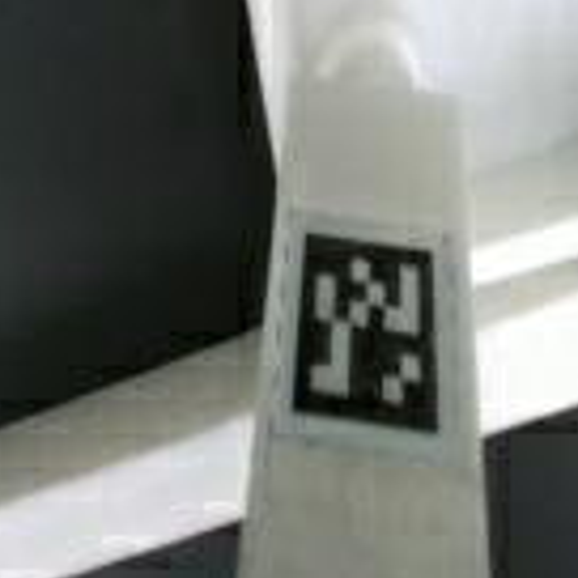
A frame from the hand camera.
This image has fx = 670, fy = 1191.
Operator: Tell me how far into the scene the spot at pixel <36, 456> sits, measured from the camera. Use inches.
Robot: approx. 9.0 in
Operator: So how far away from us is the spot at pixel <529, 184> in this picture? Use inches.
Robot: approx. 7.3 in
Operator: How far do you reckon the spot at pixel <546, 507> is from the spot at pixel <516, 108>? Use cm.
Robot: approx. 8.8 cm
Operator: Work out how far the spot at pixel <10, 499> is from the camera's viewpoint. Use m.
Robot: approx. 0.220 m
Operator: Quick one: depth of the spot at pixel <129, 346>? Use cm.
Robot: approx. 23.3 cm
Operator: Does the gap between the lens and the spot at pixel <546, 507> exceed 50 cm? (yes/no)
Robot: no
